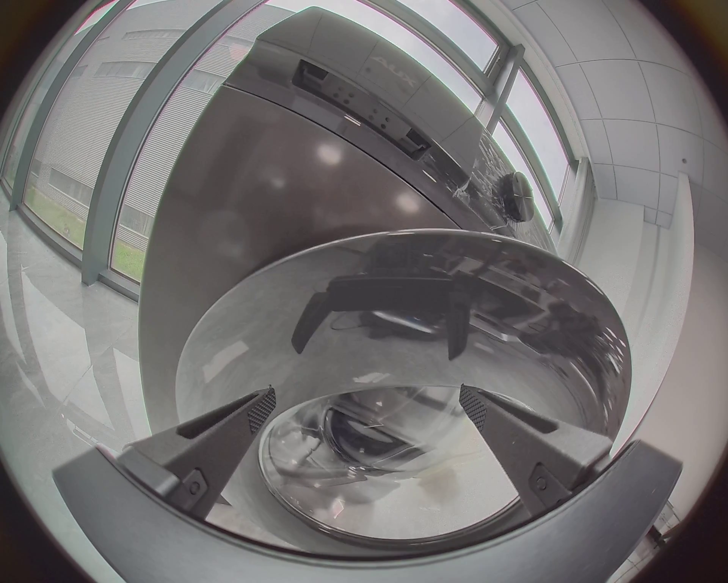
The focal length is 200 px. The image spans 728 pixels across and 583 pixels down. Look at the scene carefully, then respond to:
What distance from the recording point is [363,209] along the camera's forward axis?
0.146 m

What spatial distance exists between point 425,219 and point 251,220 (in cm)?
14.0

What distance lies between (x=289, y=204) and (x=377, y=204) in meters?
0.066

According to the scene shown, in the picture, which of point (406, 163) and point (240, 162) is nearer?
point (240, 162)

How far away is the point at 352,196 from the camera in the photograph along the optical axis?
0.458ft

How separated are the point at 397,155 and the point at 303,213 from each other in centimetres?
8.6

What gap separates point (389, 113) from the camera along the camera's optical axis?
11.8 cm

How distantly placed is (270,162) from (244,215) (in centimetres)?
4.1

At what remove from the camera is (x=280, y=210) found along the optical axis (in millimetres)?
129

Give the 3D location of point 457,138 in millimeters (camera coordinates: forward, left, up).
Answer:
(138, -85, 137)

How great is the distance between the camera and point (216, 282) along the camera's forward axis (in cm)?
13.2

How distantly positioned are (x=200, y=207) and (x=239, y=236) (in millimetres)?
37

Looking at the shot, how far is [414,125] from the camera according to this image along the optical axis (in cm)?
12.3

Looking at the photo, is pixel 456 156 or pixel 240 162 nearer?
pixel 240 162

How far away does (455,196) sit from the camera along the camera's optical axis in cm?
15.9

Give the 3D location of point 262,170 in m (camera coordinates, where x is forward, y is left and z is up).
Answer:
(0.114, 0.070, 0.083)

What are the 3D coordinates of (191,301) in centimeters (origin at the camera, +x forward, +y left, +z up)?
(12.8, 13.9, -0.8)

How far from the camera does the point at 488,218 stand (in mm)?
176

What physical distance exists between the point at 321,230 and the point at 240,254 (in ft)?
0.209

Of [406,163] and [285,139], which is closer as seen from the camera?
[285,139]

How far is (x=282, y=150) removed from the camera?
11.3 centimetres
